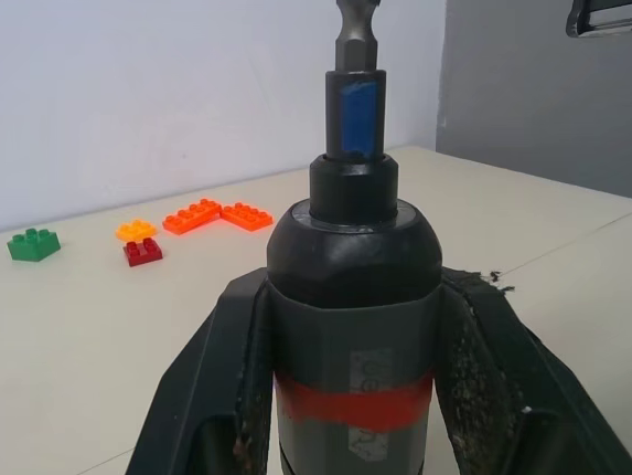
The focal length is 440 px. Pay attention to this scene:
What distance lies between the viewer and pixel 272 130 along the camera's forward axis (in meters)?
0.667

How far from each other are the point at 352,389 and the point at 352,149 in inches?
1.69

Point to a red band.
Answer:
(353, 402)

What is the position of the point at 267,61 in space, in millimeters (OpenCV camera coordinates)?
(-70, -254, 626)

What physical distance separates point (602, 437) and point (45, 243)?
0.492 metres

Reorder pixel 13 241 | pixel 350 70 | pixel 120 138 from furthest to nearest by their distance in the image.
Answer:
pixel 120 138, pixel 13 241, pixel 350 70

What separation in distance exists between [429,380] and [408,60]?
78.2 centimetres

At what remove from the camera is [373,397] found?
0.261ft

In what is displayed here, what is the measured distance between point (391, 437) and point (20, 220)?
1.844ft

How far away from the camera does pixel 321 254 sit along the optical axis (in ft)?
0.244

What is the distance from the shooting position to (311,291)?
75mm

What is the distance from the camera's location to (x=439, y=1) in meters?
0.771

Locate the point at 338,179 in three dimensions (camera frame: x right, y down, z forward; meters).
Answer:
(0.004, -0.010, 0.076)

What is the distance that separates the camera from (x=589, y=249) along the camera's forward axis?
1.379 feet

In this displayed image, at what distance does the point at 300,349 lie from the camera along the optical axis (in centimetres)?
7.9

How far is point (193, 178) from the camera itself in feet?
2.031

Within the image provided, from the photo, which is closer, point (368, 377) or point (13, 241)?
point (368, 377)
